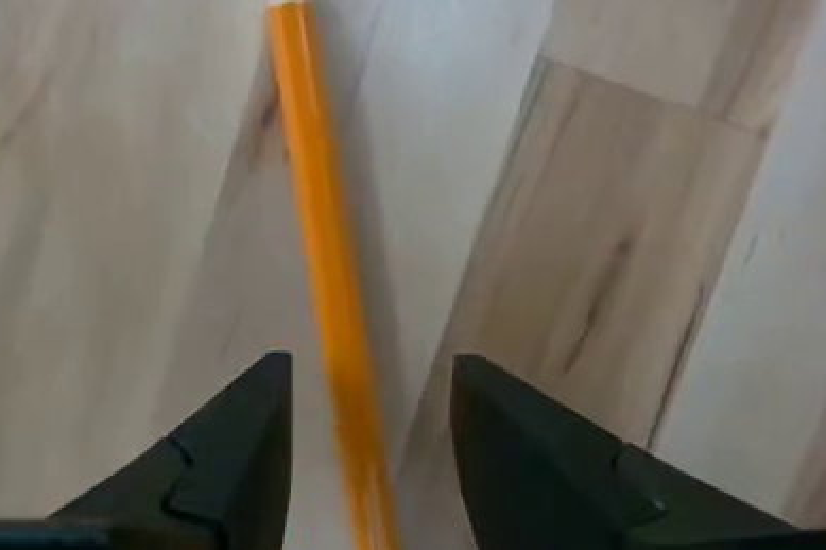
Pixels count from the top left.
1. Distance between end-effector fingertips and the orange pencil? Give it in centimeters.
2.1 centimetres
